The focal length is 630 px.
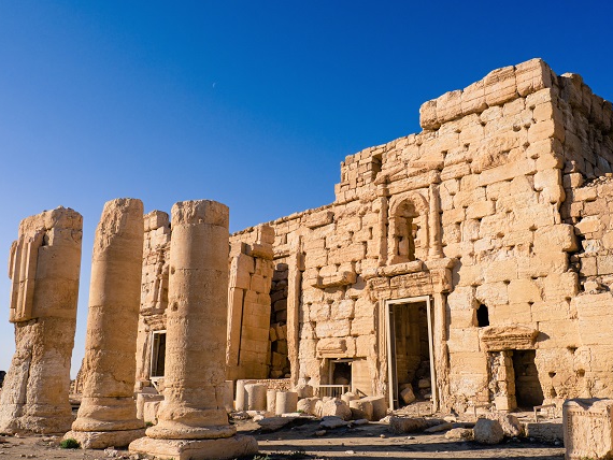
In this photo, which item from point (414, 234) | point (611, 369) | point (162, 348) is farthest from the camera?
point (162, 348)

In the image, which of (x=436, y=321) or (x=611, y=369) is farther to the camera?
(x=436, y=321)

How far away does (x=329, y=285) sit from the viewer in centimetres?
1725

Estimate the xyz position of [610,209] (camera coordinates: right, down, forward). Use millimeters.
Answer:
(6141, -424, 12587)

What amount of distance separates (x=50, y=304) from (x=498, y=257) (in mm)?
9691

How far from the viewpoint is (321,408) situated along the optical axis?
13.9 metres

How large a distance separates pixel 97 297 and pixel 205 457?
4.55m

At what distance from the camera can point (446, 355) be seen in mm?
14347

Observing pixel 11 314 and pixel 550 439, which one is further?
pixel 11 314

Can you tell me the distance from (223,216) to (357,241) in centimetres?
706

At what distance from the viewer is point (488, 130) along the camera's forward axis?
14748mm

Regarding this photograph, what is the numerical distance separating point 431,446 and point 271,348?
1045cm

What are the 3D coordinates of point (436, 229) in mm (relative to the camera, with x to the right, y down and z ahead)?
(3134, -12, 15145)

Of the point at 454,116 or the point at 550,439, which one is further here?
the point at 454,116

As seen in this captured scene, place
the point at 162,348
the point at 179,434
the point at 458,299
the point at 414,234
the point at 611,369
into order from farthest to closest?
the point at 162,348, the point at 414,234, the point at 458,299, the point at 611,369, the point at 179,434

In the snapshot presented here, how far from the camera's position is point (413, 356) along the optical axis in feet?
56.2

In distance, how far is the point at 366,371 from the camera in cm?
1592

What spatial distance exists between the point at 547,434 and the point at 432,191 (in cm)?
665

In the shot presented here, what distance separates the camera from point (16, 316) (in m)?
13.4

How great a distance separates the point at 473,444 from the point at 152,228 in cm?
1591

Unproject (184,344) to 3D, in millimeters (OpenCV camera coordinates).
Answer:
(-1896, 1781, 9817)

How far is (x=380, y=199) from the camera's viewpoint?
1661 centimetres

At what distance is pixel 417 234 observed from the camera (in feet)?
51.6
